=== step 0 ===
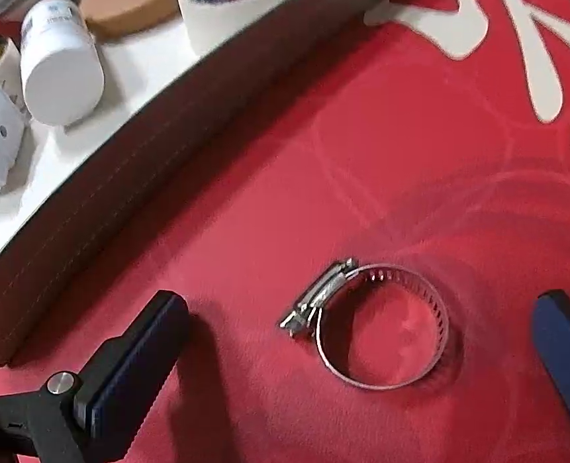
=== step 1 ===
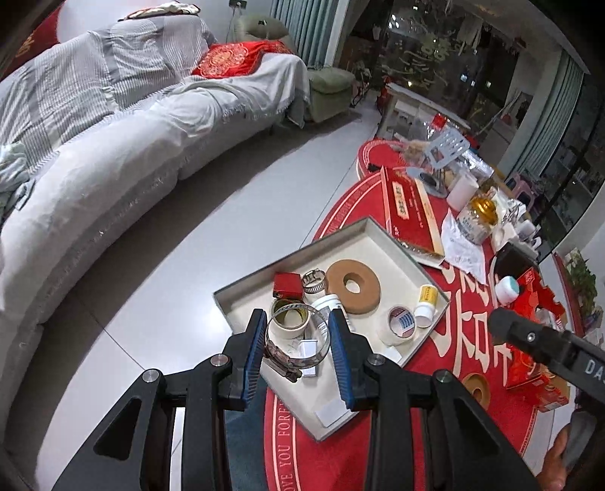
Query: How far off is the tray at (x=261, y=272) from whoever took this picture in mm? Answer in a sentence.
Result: The distance from the camera to the tray at (x=261, y=272) comes out to 294 mm.
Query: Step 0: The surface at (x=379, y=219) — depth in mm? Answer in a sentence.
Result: From the lens, the surface at (x=379, y=219) is about 128 mm away.
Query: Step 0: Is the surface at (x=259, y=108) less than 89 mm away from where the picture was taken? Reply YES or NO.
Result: NO
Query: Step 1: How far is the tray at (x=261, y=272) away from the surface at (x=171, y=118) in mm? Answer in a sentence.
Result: The surface at (x=171, y=118) lies at a distance from the tray at (x=261, y=272) of about 716 mm.
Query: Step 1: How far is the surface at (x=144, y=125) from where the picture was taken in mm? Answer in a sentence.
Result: The scene depth at the surface at (x=144, y=125) is 550 mm.
